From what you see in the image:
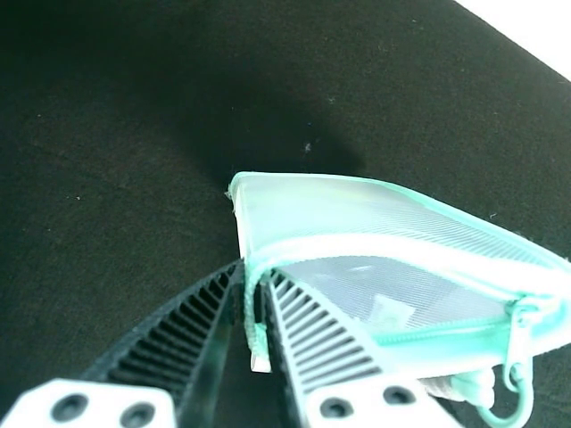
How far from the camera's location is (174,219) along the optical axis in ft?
0.952

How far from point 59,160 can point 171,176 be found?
7.4 centimetres

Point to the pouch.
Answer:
(383,224)

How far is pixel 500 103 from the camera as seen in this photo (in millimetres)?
348

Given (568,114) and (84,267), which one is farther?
(568,114)

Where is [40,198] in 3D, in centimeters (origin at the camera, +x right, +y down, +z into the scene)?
(-15.8, -0.7, 27.2)

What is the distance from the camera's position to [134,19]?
28.6cm

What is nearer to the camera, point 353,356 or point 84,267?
point 353,356

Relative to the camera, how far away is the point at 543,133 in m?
0.357

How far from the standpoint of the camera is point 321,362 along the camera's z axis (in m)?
0.091

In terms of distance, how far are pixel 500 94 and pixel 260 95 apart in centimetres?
20.8

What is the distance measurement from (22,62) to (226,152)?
5.75 inches

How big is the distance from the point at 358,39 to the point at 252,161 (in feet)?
0.426

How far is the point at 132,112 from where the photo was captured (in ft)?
0.936

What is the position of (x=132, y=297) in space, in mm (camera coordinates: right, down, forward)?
(-100, 61, 283)

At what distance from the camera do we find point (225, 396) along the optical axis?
0.970 ft

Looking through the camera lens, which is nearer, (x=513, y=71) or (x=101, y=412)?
(x=101, y=412)

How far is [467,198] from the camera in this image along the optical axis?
1.116ft
